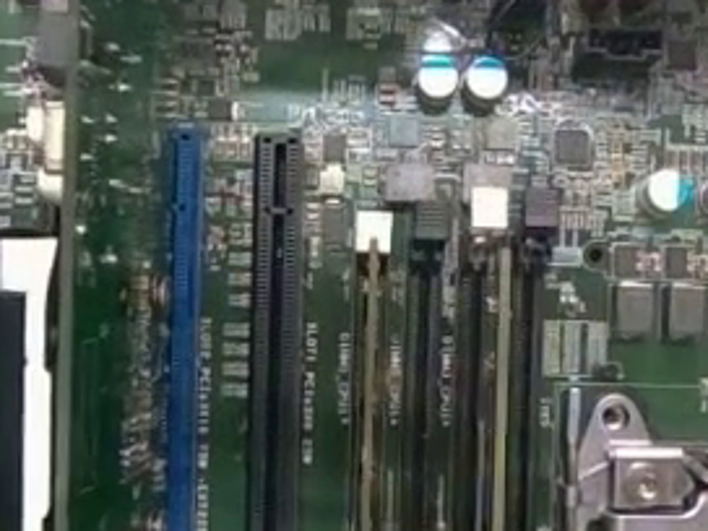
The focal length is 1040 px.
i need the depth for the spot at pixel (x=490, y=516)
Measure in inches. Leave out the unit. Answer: 8
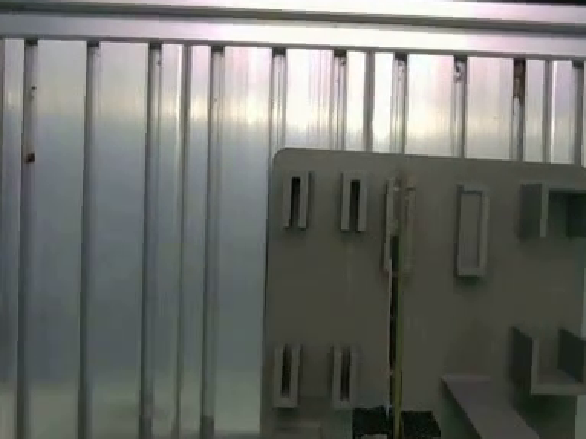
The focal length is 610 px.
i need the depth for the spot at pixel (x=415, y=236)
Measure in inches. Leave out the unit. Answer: 15
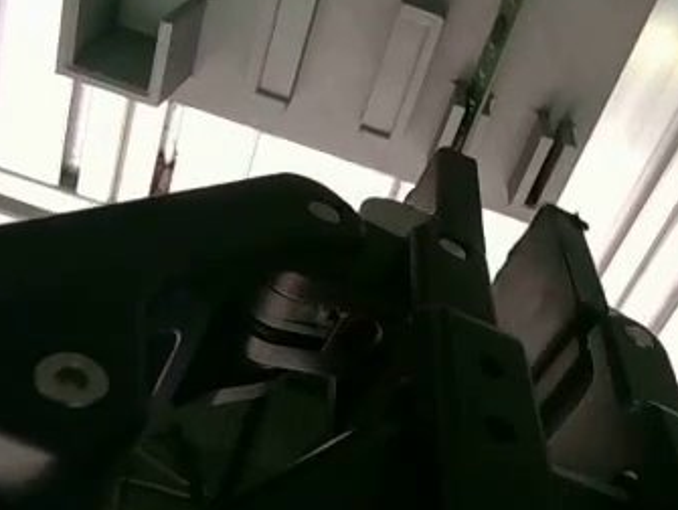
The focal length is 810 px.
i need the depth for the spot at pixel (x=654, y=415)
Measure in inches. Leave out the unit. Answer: 4
